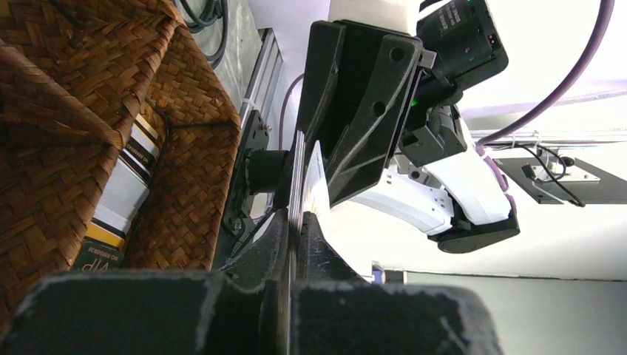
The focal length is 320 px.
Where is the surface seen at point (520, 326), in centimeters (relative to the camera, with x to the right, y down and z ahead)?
(148.7, 104.9, 225.2)

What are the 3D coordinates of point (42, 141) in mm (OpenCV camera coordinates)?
(-138, -19, 162)

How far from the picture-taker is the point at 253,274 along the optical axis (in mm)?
75

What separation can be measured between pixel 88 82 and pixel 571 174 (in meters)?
0.88

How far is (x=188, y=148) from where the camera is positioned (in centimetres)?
28.8

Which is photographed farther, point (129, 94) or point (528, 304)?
point (528, 304)

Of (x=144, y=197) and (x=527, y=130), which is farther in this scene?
(x=527, y=130)

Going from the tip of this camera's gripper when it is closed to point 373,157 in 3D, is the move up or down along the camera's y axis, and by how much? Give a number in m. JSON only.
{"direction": "up", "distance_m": 0.033}

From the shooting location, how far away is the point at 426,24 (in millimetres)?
255

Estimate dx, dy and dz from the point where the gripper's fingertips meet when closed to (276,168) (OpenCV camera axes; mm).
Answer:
(-44, -32, 294)

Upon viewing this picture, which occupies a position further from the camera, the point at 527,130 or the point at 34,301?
the point at 527,130

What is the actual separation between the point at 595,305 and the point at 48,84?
10.144ft

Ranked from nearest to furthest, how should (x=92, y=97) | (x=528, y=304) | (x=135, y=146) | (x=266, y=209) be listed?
(x=92, y=97), (x=135, y=146), (x=266, y=209), (x=528, y=304)

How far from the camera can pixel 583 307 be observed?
2.23 m

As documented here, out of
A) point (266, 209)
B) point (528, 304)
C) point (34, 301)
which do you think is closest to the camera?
point (34, 301)

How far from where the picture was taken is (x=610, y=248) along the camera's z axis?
176.4 centimetres

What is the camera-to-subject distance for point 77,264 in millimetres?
194

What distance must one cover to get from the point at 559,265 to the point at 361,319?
267.2 cm

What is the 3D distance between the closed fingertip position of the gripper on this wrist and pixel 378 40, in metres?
0.12

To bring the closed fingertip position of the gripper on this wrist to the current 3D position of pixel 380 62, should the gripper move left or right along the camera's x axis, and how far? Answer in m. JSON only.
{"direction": "right", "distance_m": 0.046}

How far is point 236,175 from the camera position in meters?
0.43

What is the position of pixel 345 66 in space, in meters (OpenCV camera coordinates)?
(0.021, -0.073, 0.205)

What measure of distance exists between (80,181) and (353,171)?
15.6 cm

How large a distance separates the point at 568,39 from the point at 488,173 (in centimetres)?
39.5

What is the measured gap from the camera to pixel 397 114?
210 mm

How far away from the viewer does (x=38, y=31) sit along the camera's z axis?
0.19 m

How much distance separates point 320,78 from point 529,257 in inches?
93.02
